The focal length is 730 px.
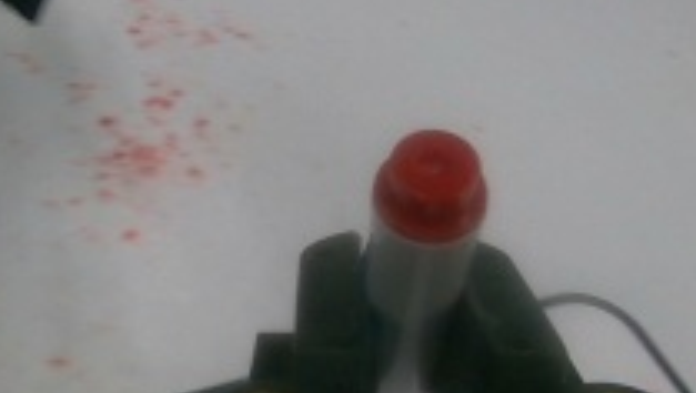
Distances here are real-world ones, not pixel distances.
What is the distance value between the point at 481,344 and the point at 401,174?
2.1 cm

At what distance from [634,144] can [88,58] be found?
206 millimetres

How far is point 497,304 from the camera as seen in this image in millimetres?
85

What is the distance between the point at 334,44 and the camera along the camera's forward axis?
29.6 cm

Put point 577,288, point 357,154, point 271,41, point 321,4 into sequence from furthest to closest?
1. point 321,4
2. point 271,41
3. point 357,154
4. point 577,288

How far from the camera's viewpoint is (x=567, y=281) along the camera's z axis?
0.742 feet

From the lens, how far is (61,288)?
0.629ft

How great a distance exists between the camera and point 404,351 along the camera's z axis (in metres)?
0.09

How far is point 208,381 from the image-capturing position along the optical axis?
179mm

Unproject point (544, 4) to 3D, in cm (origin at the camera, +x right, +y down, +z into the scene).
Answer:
(9.1, -8.8, 34.9)

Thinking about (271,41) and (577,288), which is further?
(271,41)

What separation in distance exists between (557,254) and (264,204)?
0.313ft

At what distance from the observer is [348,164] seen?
9.70 inches

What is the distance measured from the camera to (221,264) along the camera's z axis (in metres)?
0.21

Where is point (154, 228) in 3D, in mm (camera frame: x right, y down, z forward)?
(-57, 10, 212)

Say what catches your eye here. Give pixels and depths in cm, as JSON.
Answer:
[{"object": "red marker", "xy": [417, 291], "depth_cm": 8.5}]

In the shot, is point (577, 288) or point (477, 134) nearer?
point (577, 288)

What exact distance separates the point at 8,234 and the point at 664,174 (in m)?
0.23
